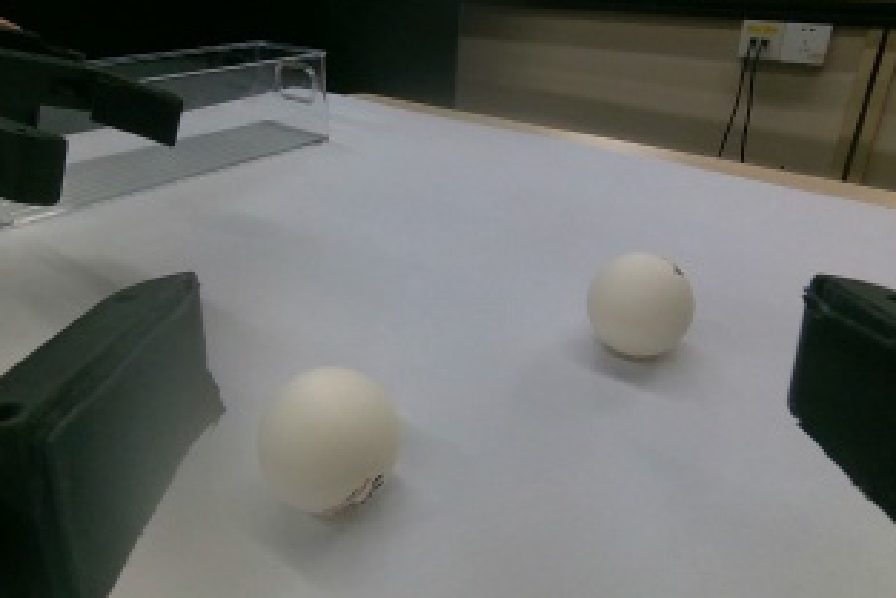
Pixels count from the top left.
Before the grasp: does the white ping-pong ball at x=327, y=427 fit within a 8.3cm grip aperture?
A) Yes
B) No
A)
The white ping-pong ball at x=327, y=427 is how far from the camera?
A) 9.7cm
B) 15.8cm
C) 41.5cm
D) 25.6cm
B)
